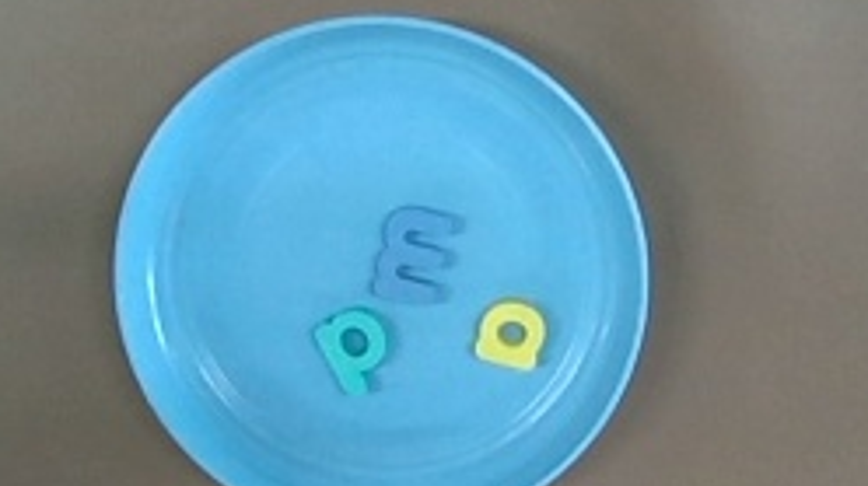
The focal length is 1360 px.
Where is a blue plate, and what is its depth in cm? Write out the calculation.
Location: (379, 256)
Edge pixels: (117, 277), (645, 277)
Size in the image = 645 − 117 = 528 px
True size ≈ 19.8 cm
Distance from the camera = focal length × true size ÷ size in the image = 1360 × 19.8 ÷ 528 = 51.0 cm
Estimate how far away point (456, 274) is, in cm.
52.3
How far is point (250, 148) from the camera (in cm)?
51.4
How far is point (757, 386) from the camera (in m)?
0.533
